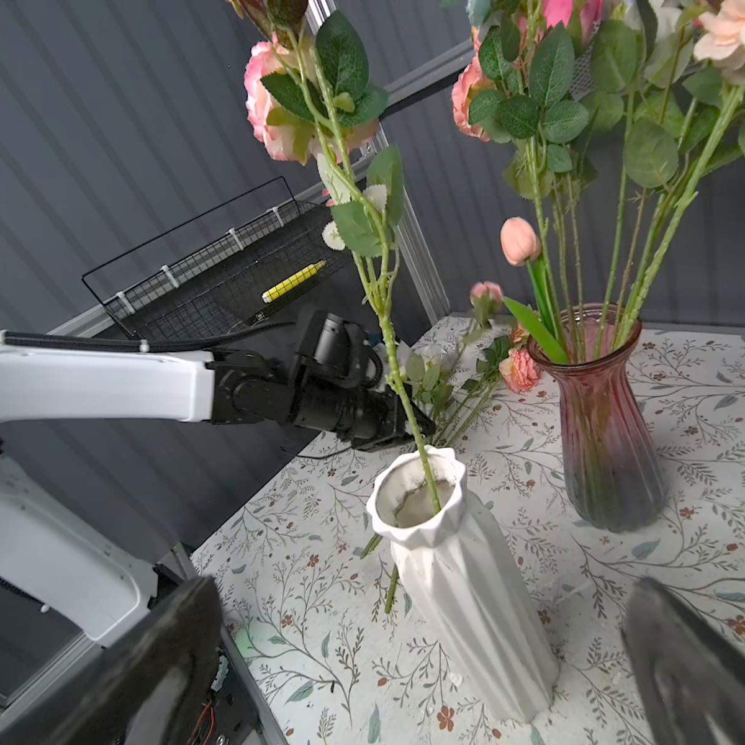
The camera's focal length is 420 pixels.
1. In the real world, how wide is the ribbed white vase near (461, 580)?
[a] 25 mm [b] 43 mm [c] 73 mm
c
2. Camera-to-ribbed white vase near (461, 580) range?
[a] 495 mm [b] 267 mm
b
